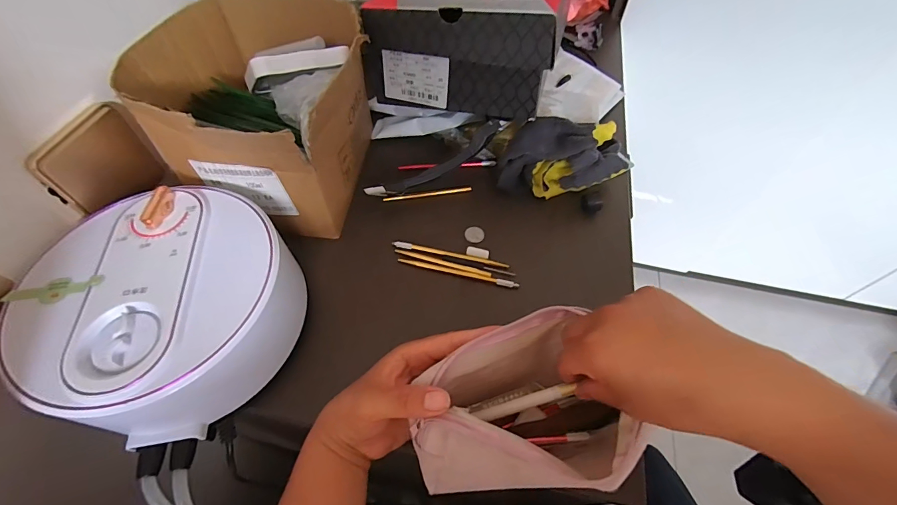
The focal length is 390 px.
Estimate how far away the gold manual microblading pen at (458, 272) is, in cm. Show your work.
Edge pixels: (397, 259), (519, 286)
True span across the view ≈ 13.4 cm
Apparent span = sqrt((519 - 397)^2 + (286 - 259)^2) = 125 px
Distance from the camera = focal length * true span / apparent span = 390 * 13.4 / 125 = 41.8 cm
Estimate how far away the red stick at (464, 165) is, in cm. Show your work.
Edge pixels: (397, 167), (496, 163)
True span across the view ≈ 12.8 cm
Apparent span = sqrt((496 - 397)^2 + (167 - 163)^2) = 99 px
Distance from the camera = focal length * true span / apparent span = 390 * 12.8 / 99 = 50.4 cm
